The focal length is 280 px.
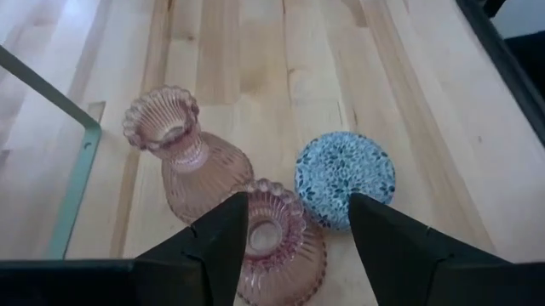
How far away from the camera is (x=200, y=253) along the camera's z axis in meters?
0.061

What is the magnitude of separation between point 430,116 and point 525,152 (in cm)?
7.2

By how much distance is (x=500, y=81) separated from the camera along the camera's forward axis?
23.9cm

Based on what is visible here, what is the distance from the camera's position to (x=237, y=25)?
0.298 meters

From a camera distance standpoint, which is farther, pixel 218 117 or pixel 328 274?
pixel 218 117

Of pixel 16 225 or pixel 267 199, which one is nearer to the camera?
pixel 267 199

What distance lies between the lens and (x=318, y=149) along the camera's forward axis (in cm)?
18.1

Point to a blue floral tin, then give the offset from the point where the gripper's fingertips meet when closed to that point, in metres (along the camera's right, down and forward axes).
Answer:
[344, 177], offset (0.032, -0.006, 0.059)

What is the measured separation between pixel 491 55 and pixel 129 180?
1.116 ft

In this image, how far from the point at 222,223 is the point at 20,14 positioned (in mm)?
440

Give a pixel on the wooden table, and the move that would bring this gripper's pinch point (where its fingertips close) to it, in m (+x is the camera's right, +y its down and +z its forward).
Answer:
(255, 51), offset (-0.030, -0.125, 0.169)

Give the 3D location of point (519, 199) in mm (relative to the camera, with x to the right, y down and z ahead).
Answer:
(174, 31, 194)

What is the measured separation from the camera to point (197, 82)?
10.48 inches

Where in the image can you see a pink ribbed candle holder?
(272, 240)

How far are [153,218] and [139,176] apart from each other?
4.0 centimetres

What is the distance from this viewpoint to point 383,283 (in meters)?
0.081

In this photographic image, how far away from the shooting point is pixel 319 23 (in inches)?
11.42

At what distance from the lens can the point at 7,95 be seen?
0.278 metres

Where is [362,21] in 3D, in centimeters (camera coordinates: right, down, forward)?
(9.2, -14.0, 28.6)
